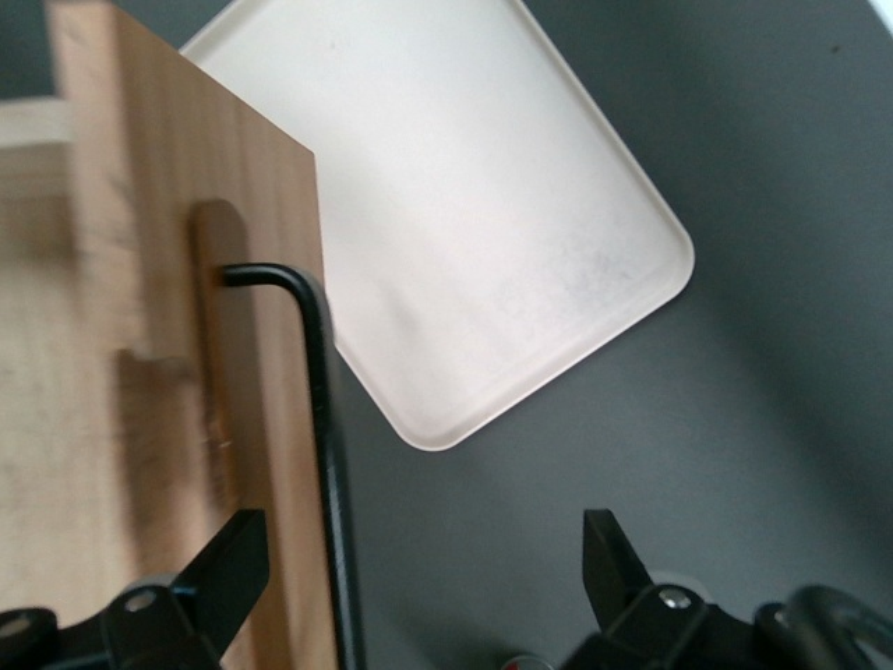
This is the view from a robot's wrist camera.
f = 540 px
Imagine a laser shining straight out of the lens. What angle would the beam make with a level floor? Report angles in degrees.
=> 80
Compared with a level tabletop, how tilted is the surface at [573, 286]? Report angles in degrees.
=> 0
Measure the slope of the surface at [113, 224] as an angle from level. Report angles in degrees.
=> 6
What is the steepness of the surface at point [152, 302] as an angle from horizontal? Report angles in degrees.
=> 89
